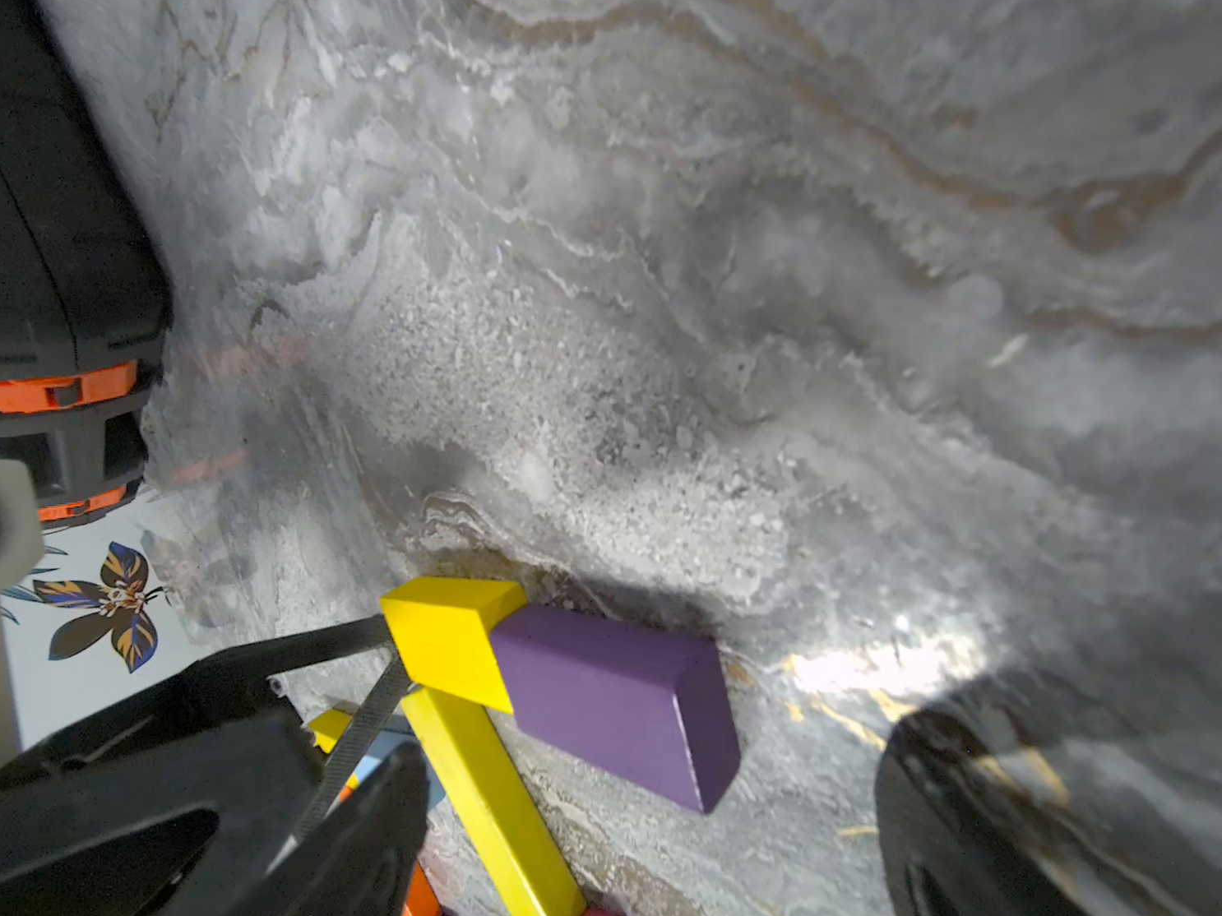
[request] What's the minimum gripper opening that fits around the purple block at (613, 687)?
[A] 0.3 centimetres
[B] 3.4 centimetres
[C] 0.7 centimetres
[D] 1.6 centimetres
[reply] [B] 3.4 centimetres
[request] Distance of the purple block at (613, 687) from the lens?
[A] 5.8 centimetres
[B] 2.9 centimetres
[C] 11.5 centimetres
[D] 22.8 centimetres
[reply] [C] 11.5 centimetres
[request] Quick check: how far is the yellow block at (455, 732) from the purple block at (613, 687)?
[A] 9.4 centimetres
[B] 32.3 centimetres
[C] 5.1 centimetres
[D] 17.4 centimetres
[reply] [A] 9.4 centimetres
[request] How long is the purple block at (613, 687) at its longest point?
[A] 1.8 centimetres
[B] 3.4 centimetres
[C] 1.0 centimetres
[D] 6.5 centimetres
[reply] [D] 6.5 centimetres
